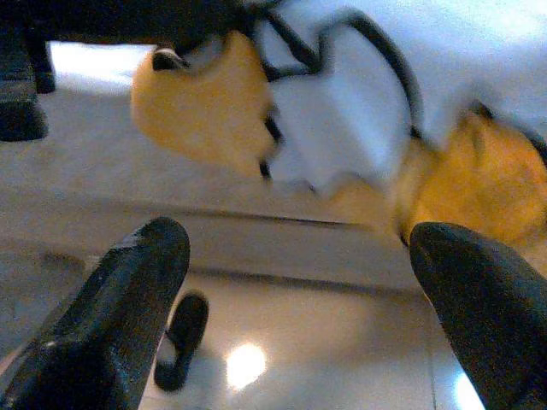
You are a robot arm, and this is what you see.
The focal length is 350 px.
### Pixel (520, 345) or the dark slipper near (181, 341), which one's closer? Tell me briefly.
Of the dark slipper near (181, 341) and pixel (520, 345), the lower depth value goes to pixel (520, 345).

